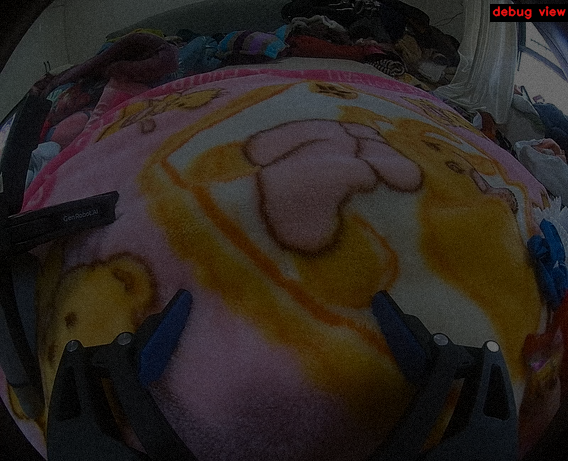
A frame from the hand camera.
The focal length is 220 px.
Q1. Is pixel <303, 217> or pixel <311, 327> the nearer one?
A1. Pixel <311, 327>

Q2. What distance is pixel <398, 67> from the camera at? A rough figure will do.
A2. 97 cm

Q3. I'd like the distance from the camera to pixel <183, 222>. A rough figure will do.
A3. 12 cm

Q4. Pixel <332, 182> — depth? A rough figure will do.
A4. 13 cm

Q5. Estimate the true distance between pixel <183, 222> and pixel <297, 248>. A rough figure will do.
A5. 7 cm

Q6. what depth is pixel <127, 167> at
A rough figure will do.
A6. 17 cm

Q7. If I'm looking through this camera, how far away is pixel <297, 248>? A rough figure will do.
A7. 11 cm

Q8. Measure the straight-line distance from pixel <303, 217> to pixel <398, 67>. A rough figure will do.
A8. 157 cm

